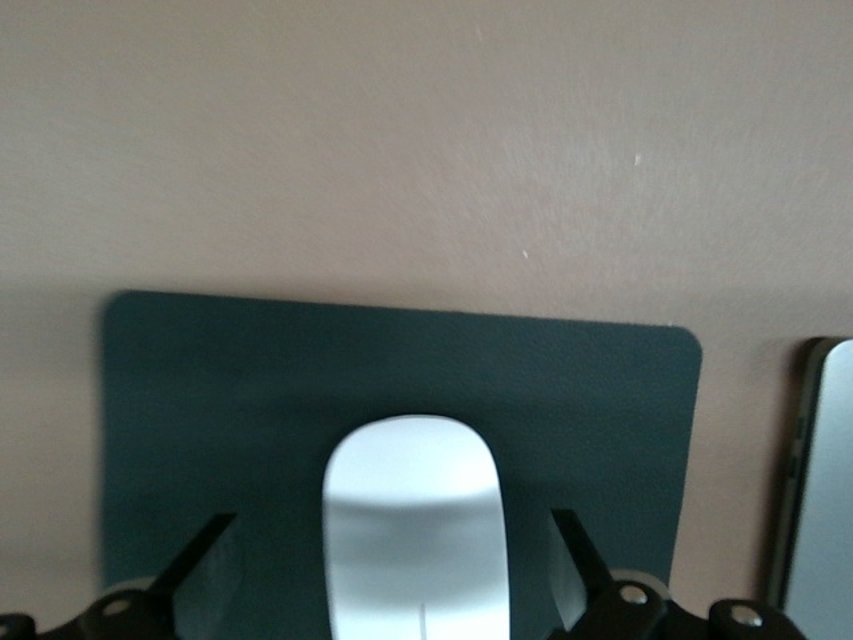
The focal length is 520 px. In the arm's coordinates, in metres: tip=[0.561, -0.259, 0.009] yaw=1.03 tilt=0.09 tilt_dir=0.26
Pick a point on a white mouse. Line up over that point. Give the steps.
White mouse: at (416, 535)
Spot straight below the gripper: (398, 514)
Offset right in the picture ~ 0.005 m
Offset up in the picture ~ -0.007 m
Picture right, in the arm's axes = (cos(yaw), sin(yaw)) = (cos(1.03), sin(1.03)) = (0.515, 0.857)
Picture up, in the arm's axes = (-sin(yaw), cos(yaw)) = (-0.857, 0.515)
Move = offset right * picture right + offset up * picture up = 0.005 * (0.515, 0.857) + (-0.007) * (-0.857, 0.515) = (0.009, 0.001) m
Target = tip + move = (0.561, -0.259) + (0.009, 0.001) = (0.570, -0.258) m
Length of the move = sqrt(0.009**2 + 0.001**2) = 0.009 m
Lined up before the move (within 0.02 m)? 0.009 < 0.02, so yes
